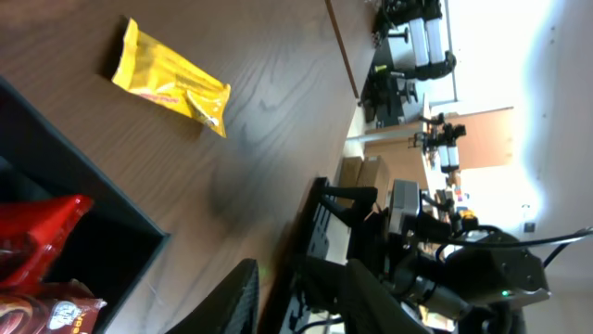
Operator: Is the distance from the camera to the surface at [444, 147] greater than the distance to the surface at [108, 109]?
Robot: Yep.
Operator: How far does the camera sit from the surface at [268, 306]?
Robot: 0.414m.
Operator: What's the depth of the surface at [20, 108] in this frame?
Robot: 0.132m.
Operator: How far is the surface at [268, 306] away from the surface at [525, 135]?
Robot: 4.026m.
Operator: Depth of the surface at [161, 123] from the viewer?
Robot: 0.285m.
